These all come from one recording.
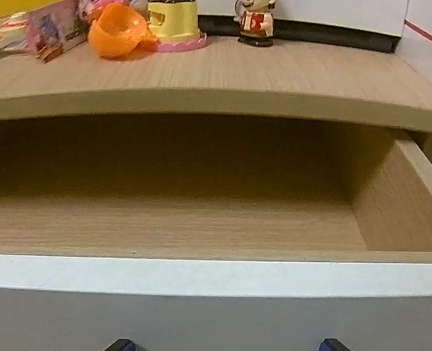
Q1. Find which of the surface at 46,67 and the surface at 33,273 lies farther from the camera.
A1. surface at 46,67

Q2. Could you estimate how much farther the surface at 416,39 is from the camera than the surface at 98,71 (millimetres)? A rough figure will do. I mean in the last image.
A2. 52

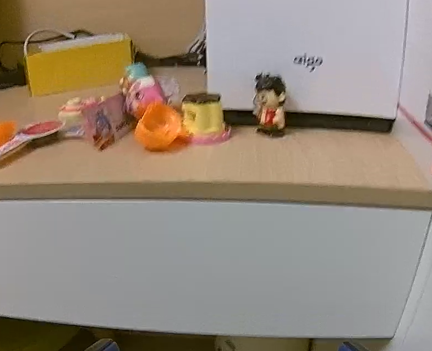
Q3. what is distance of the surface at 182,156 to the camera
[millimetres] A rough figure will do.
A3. 400

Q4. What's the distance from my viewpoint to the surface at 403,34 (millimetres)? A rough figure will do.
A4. 414

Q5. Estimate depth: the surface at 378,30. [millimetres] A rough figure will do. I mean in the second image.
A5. 417

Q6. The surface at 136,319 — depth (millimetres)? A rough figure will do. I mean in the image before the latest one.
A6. 123

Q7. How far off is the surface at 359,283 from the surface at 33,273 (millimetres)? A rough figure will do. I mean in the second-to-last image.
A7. 106

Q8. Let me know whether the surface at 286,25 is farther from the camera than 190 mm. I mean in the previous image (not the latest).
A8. Yep

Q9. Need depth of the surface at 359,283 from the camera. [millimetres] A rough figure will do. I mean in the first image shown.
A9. 123

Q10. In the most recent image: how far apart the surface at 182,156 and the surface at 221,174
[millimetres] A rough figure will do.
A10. 57

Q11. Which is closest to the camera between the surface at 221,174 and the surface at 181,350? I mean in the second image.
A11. surface at 221,174

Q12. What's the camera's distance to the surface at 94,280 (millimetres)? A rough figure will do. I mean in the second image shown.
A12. 401

